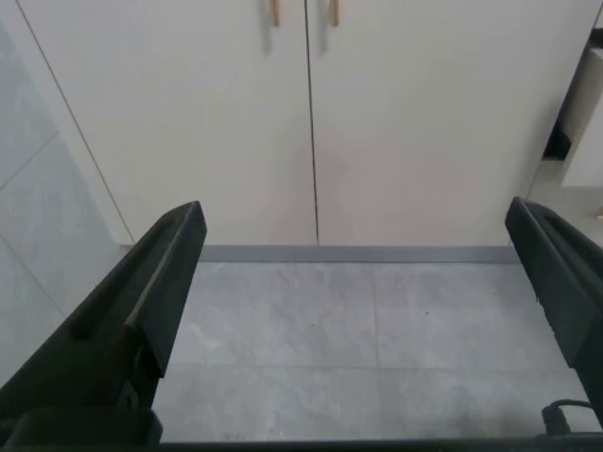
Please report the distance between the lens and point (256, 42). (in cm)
62.1 centimetres
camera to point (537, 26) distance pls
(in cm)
56.5 centimetres
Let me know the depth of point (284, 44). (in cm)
61.9 centimetres
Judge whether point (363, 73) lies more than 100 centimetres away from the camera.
No
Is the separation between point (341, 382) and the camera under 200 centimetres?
Yes
